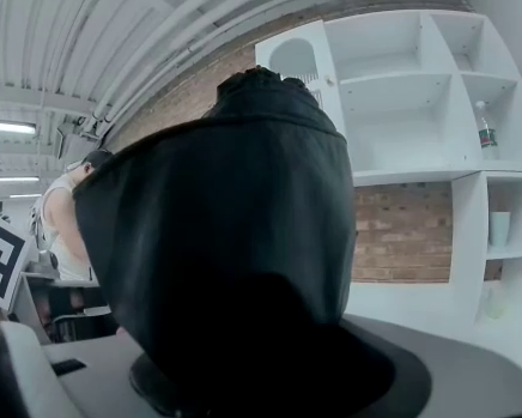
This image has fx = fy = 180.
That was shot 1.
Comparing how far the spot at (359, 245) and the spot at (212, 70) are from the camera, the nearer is the spot at (359, 245).
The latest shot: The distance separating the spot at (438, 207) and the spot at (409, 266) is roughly 11.4 inches.
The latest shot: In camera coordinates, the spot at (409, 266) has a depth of 24.6 inches.
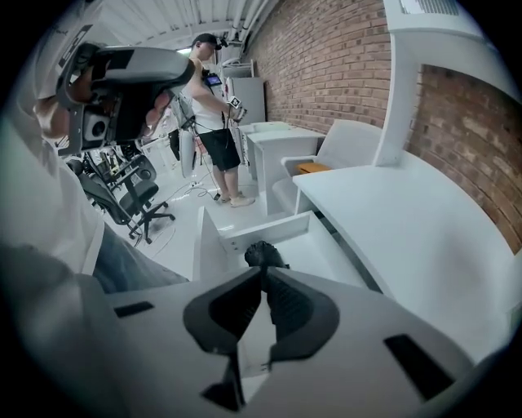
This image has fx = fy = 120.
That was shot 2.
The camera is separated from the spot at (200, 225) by 9.2 inches.
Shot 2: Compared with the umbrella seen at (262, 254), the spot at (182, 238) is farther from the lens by 31.3 inches.
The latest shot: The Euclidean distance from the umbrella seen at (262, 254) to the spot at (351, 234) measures 7.9 inches.
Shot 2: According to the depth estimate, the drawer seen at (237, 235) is 13.2 inches from the camera.
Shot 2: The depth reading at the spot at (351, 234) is 6.5 inches.
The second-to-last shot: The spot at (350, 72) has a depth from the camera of 25.7 inches.
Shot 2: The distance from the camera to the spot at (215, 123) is 30.7 inches.
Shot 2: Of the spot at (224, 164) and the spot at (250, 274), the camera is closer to the spot at (250, 274).
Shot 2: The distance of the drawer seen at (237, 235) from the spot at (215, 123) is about 34.9 inches.
